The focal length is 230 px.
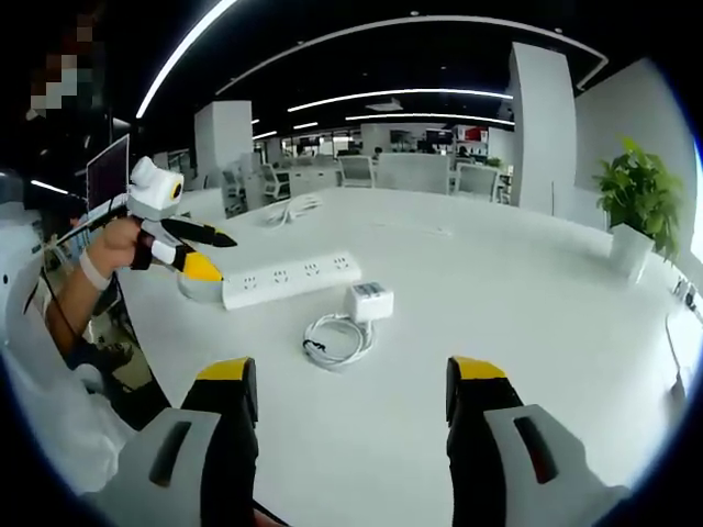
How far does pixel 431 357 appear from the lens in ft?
0.687

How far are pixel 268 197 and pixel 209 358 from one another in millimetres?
3780

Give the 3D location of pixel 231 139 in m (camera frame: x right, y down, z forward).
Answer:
(-2.514, -2.560, 3.902)

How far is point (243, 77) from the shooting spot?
119.20 inches

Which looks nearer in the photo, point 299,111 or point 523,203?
point 523,203

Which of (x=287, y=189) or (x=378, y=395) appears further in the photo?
(x=287, y=189)

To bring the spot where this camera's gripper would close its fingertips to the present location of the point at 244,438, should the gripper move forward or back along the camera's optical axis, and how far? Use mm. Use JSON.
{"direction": "back", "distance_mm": 69}

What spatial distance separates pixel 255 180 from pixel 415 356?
4042 millimetres

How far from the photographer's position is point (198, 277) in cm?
22.9

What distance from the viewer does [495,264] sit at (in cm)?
37.6

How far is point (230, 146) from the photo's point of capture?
3928 mm

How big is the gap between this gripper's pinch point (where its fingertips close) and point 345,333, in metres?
0.123

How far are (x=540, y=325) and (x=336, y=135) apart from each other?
5814 millimetres

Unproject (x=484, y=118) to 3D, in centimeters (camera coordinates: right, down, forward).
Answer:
(318.3, -343.7, 406.0)

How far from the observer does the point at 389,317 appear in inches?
10.63

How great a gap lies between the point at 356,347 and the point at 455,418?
0.161 m

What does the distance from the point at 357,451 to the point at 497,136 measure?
629.5cm

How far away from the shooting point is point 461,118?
431.2 cm

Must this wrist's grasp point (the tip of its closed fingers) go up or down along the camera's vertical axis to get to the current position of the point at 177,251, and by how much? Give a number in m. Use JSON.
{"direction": "up", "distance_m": 0.067}

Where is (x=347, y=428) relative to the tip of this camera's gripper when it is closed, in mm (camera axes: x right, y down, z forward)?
(-14, 75, 20)

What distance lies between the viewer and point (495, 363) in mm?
187

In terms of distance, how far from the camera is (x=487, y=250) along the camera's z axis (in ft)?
1.404

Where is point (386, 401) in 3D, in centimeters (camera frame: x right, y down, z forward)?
(2.9, 11.8, 16.9)

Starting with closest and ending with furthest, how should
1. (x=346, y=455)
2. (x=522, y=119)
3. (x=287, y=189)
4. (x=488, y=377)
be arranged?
(x=488, y=377) < (x=346, y=455) < (x=522, y=119) < (x=287, y=189)

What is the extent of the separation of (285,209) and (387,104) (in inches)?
212.77

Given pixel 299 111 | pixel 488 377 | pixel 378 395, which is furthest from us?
pixel 299 111

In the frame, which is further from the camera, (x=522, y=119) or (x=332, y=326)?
(x=522, y=119)
